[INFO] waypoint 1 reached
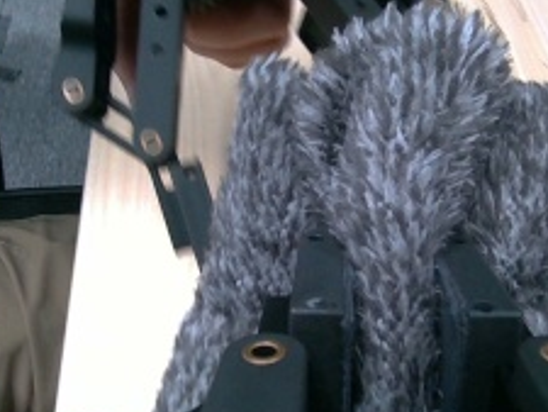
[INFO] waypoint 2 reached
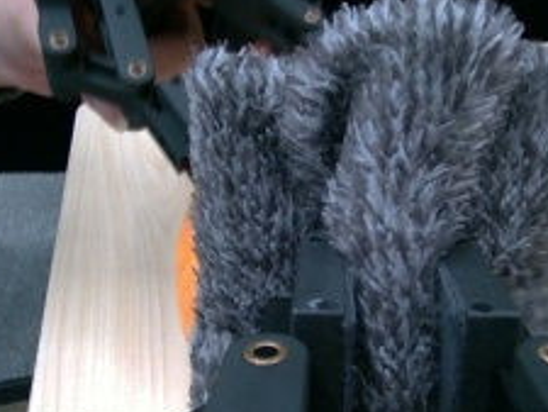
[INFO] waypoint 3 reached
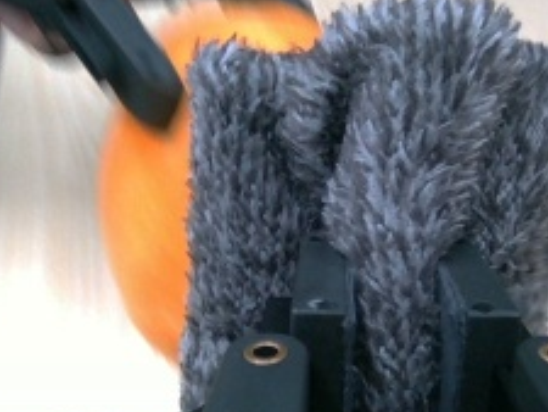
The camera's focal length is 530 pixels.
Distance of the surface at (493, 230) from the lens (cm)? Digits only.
8.8

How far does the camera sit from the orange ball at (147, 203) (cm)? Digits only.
13.9

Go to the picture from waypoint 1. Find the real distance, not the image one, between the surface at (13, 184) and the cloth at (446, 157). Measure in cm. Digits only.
117.4

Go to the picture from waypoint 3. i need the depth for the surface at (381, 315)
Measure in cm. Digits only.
8.1

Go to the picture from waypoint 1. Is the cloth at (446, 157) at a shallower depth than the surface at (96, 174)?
yes

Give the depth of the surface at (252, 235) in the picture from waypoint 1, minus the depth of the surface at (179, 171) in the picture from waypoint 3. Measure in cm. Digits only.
-4.1

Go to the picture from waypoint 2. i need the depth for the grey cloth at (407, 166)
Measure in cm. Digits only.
8.0

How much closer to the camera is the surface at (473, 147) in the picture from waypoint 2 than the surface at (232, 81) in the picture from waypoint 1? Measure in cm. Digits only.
24.9

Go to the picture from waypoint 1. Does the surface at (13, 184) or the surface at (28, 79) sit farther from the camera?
surface at (28, 79)

